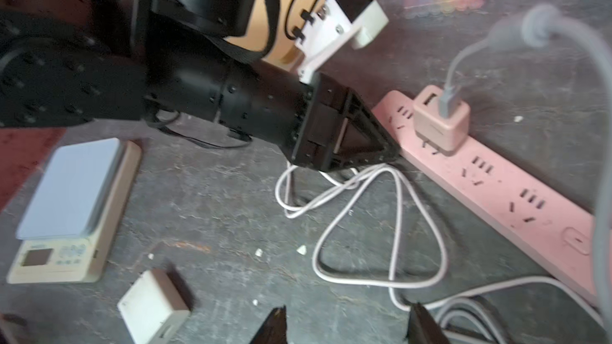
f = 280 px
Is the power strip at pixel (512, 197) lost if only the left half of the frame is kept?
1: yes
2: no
1

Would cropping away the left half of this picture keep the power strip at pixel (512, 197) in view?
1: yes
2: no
1

